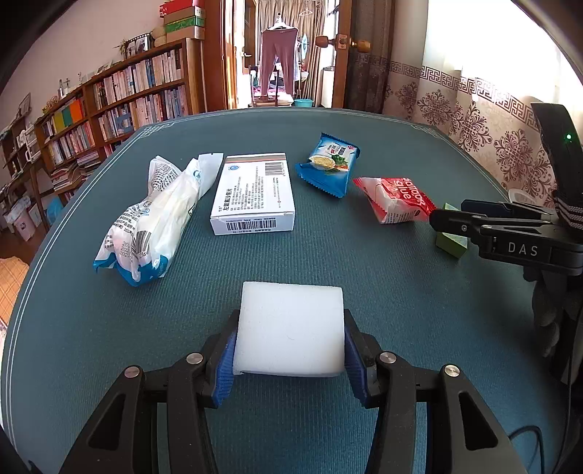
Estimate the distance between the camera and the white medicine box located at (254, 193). about 17.3 cm
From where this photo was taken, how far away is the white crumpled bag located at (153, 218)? about 12.3 cm
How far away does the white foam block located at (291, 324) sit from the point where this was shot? about 9.9 cm
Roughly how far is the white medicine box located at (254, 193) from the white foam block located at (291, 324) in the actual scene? about 11.4 cm
